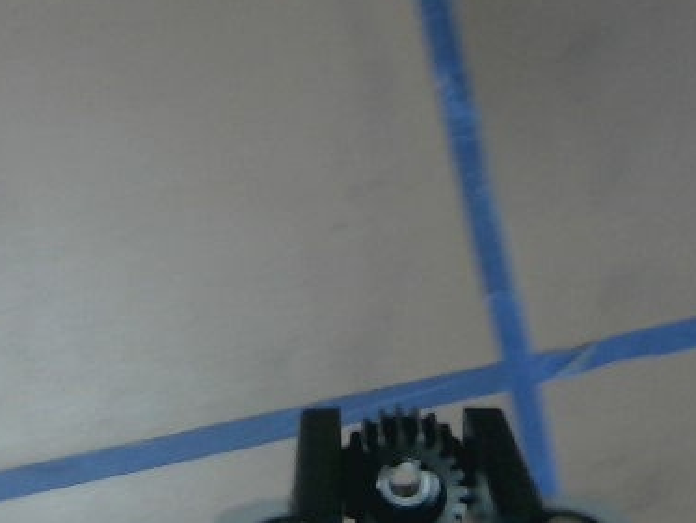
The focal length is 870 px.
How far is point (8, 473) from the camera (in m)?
0.270
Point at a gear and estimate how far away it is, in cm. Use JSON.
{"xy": [404, 473], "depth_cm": 14.0}
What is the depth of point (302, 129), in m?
0.256
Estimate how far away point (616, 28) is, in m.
0.255
